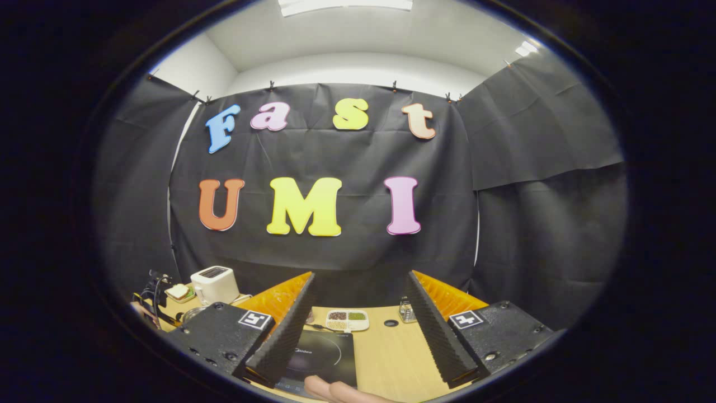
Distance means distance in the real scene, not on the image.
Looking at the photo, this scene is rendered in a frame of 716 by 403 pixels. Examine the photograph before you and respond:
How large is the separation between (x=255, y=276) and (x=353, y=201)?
678mm

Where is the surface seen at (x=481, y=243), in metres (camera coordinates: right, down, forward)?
(0.638, 0.222, 0.758)

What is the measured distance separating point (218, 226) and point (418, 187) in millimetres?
1071

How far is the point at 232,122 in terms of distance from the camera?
2.562 ft

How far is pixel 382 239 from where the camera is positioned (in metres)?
0.825

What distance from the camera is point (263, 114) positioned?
82.6 cm

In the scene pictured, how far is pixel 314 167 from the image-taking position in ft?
2.831

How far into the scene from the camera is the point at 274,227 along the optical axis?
804 mm

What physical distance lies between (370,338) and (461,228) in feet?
2.386

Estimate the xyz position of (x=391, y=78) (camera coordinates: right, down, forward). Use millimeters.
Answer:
(249, -1123, 1037)

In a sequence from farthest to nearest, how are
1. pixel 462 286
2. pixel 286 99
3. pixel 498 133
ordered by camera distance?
pixel 286 99 > pixel 462 286 > pixel 498 133

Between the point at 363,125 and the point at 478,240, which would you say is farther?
the point at 363,125

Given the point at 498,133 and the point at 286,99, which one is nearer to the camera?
the point at 498,133

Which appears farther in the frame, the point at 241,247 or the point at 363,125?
the point at 363,125

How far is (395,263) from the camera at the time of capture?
2.673 feet

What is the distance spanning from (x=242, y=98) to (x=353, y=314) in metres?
1.566

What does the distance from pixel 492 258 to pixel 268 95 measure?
1689mm

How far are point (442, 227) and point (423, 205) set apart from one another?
165 millimetres

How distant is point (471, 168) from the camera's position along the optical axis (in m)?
0.862

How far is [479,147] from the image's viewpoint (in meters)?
0.791

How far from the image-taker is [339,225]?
0.831 meters

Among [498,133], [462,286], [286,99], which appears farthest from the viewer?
[286,99]

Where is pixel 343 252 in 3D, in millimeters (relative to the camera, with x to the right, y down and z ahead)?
(-78, 247, 815)
